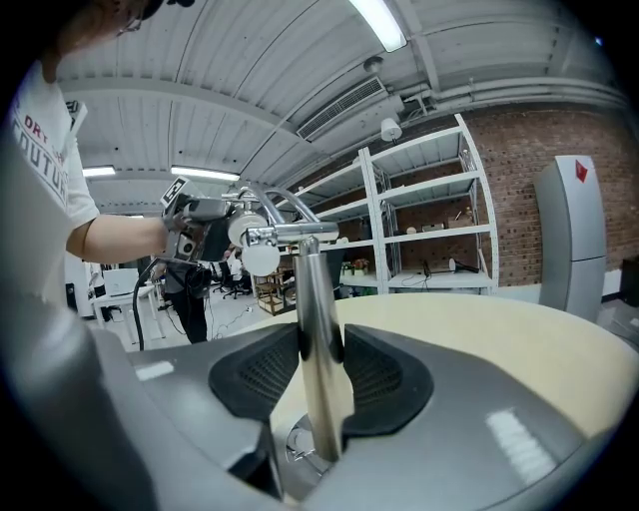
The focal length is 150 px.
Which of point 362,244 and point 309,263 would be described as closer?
point 309,263

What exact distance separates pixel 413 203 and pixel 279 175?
291.2 centimetres

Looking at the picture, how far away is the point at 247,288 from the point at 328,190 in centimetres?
335.1

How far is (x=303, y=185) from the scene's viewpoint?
114.15 inches

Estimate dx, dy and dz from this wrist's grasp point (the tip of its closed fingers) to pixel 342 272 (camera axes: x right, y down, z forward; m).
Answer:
(0.270, 0.228, 1.877)

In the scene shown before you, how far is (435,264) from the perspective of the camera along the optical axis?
1.530 meters

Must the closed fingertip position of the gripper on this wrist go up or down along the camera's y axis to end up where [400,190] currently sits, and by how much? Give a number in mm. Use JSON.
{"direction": "up", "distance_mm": 603}

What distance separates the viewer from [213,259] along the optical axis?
0.809 ft

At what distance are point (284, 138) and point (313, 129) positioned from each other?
2.183 feet

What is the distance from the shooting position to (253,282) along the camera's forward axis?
11.177 feet

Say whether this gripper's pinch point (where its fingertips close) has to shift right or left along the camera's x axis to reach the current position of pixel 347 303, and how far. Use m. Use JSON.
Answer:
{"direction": "right", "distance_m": 0.109}

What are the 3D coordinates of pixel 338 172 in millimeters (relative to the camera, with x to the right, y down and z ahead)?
(178, -910, 1588)

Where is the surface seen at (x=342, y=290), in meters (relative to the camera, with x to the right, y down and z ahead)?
(0.241, 0.479, 1.802)

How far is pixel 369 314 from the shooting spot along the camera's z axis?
49.1 cm

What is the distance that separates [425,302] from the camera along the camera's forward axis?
19.32 inches

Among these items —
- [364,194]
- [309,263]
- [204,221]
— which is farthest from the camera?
[364,194]

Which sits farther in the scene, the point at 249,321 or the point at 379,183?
the point at 249,321

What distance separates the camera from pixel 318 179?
262.1cm

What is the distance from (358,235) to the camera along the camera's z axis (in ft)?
7.111

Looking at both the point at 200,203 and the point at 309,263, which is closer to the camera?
the point at 309,263

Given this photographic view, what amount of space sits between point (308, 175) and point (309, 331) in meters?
3.128

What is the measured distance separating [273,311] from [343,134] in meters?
2.845

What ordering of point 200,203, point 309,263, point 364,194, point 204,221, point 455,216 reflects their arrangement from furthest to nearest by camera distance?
point 364,194
point 455,216
point 204,221
point 200,203
point 309,263

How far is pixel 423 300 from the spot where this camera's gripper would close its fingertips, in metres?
0.582

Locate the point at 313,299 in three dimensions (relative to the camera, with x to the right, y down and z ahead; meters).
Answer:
(-0.007, 0.032, 0.097)

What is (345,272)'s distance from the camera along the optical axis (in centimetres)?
196.9

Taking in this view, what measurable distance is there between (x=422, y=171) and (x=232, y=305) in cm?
406.0
